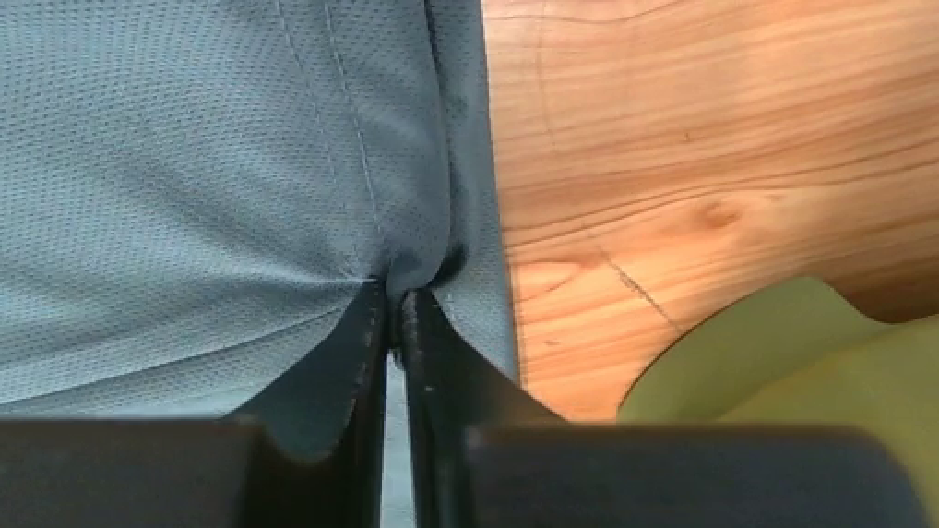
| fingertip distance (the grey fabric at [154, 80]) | 6.5 cm |
